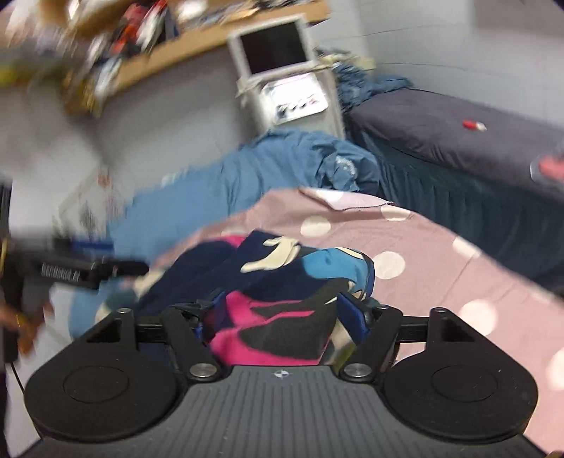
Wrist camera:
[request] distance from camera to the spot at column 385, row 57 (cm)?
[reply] 174 centimetres.
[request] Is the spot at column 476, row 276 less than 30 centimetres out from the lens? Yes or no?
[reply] No.
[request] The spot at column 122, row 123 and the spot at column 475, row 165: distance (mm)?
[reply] 1626 millimetres.
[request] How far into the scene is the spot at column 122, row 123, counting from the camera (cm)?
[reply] 113 centimetres.
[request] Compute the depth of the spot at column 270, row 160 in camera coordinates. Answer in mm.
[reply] 780 millimetres.
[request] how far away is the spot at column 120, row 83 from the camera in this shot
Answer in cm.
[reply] 90 centimetres.
